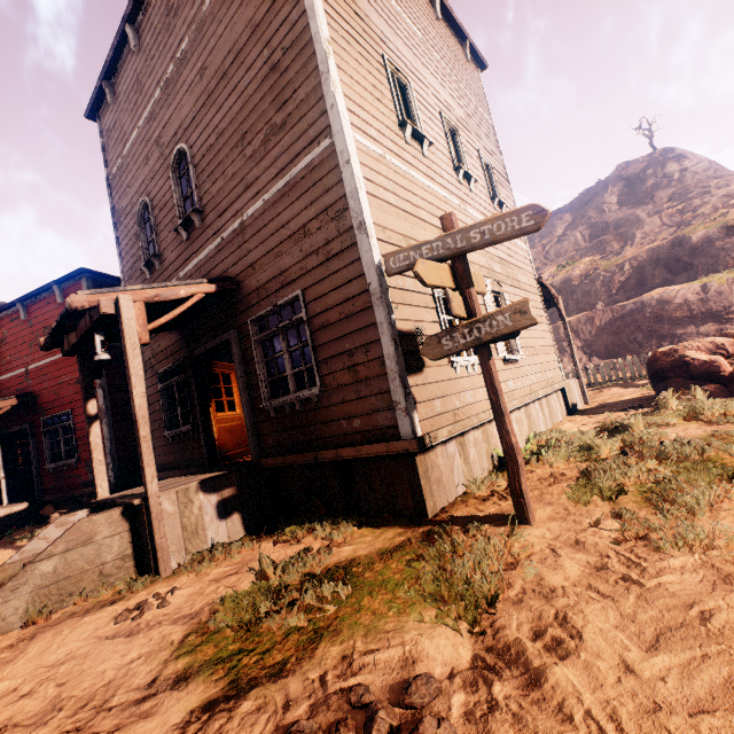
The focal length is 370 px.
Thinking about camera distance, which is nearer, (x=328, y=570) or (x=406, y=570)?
(x=406, y=570)

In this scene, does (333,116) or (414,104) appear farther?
(414,104)

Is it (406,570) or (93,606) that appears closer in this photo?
(406,570)

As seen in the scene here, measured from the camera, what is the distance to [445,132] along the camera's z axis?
25.0 feet

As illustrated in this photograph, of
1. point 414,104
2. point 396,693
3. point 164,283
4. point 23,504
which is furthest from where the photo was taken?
point 23,504

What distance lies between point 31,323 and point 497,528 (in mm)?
14520

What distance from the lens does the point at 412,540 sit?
374 cm

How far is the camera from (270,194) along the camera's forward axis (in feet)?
18.6

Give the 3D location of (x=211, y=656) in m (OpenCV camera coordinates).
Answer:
(-1.12, 2.09, 2.64)

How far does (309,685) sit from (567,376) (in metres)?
16.6

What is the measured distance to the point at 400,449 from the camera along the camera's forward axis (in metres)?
4.27

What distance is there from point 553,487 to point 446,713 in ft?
10.8

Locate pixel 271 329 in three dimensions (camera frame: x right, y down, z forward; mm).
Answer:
(-1512, -588, 5793)

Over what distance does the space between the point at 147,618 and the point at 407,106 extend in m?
8.39

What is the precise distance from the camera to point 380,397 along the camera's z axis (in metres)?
4.56

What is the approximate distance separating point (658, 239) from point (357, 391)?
29.4 meters

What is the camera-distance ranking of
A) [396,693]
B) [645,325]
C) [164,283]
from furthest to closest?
[645,325] > [164,283] > [396,693]

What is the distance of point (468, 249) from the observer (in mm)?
3742

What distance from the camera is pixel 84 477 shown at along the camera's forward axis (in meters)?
10.5

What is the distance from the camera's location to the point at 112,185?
9906 millimetres

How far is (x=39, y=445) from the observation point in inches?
441

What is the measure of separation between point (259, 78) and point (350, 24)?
62.1 inches

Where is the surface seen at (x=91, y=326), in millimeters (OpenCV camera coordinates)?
(-3787, -559, 5039)
